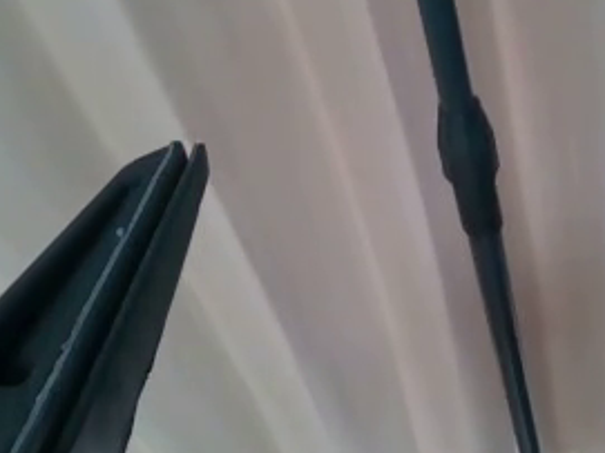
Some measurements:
- Pixel (300, 342): less than 200 cm from camera? Answer yes or no.
- Yes
- Tell me how far into the scene pixel (253, 74) sits, measured from the camera. Roughly is fine.
- 61 cm
- Estimate depth: pixel (157, 117). Roughly is fine.
- 62 cm
- Is pixel (324, 420) or is pixel (59, 83) the farther one from the camera?
- Pixel (324, 420)
